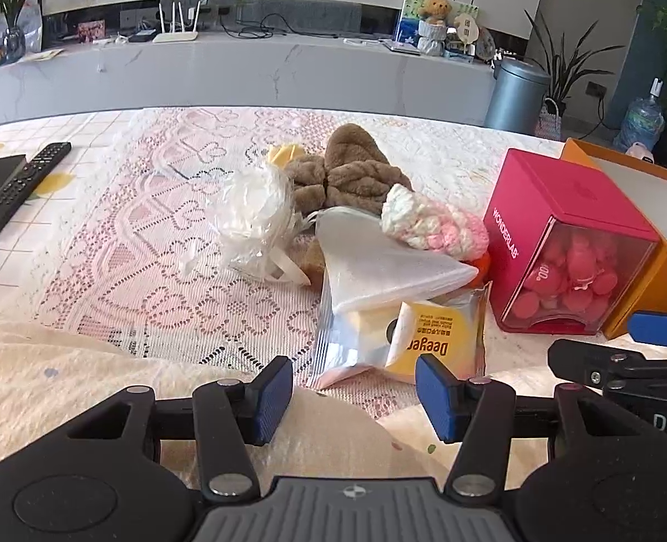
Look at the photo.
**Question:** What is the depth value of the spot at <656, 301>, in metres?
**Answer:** 0.293 m.

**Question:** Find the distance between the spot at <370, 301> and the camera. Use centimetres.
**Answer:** 24.6 cm.

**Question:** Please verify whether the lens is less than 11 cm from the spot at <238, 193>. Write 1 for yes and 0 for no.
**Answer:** 0

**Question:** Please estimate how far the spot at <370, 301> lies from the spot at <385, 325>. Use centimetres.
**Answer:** 1.9 cm.

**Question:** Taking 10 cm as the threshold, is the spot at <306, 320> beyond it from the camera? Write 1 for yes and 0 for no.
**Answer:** 1

